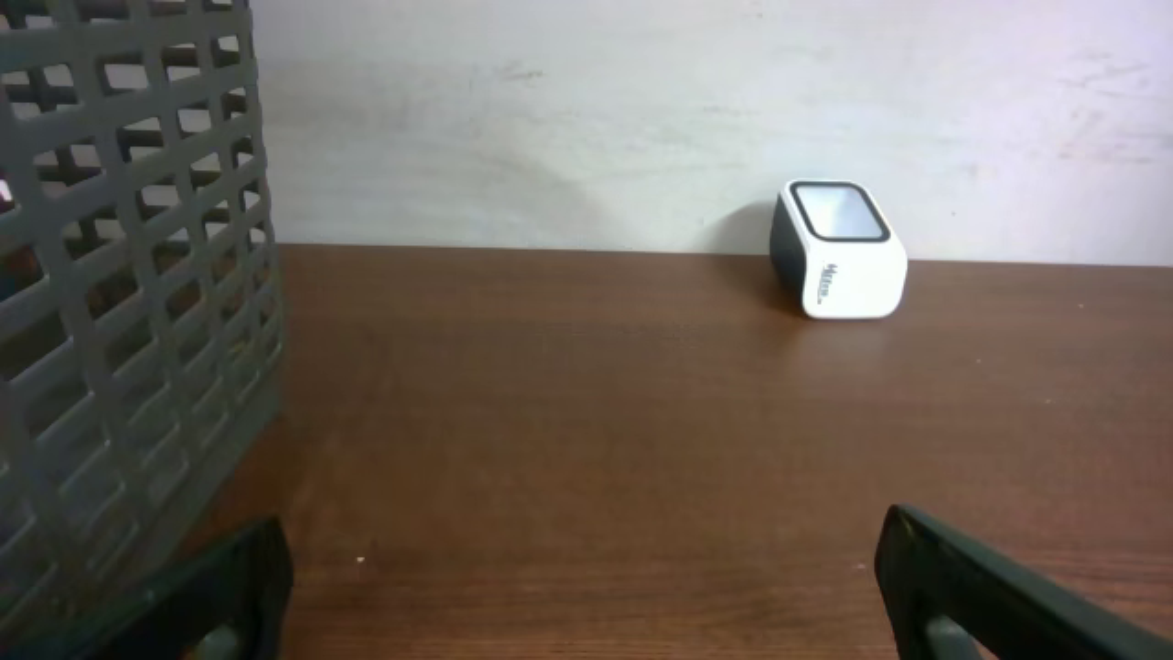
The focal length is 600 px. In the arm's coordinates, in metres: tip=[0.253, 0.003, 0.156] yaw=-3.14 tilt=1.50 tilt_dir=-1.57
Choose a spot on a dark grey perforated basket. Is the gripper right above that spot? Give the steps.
Dark grey perforated basket: at (140, 299)
Going straight down, the gripper lands: below the image
Offset right in the image ≈ -0.173 m
Offset up in the image ≈ 0.137 m
Image right, in the arm's axes = (cos(yaw), sin(yaw)) = (cos(-3.14), sin(-3.14)) = (-1.000, -0.002)
Image up, in the arm's axes = (-sin(yaw), cos(yaw)) = (0.002, -1.000)
Move = offset right × image right + offset up × image up = -0.173 × (-1.000, -0.002) + 0.137 × (0.002, -1.000) = (0.173, -0.137) m
Target = tip + move = (0.253, 0.003) + (0.173, -0.137) = (0.426, -0.134) m
Distance to move = √(0.173² + (-0.137)²) = 0.221 m
Lined up (within 0.02 m)? 0.221 ≥ 0.02, so no
